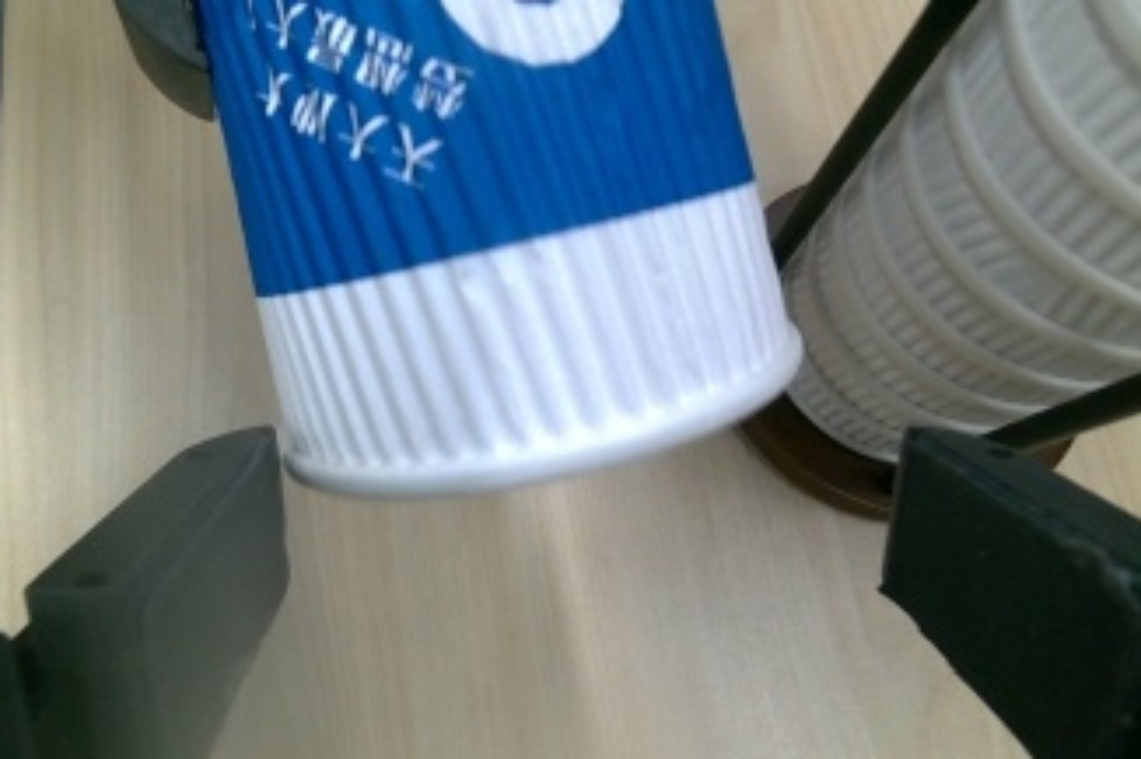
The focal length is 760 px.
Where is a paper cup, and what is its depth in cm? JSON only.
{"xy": [509, 250], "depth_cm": 7.6}
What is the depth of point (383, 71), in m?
0.07
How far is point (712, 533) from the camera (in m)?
0.21
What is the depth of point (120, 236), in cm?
22.9
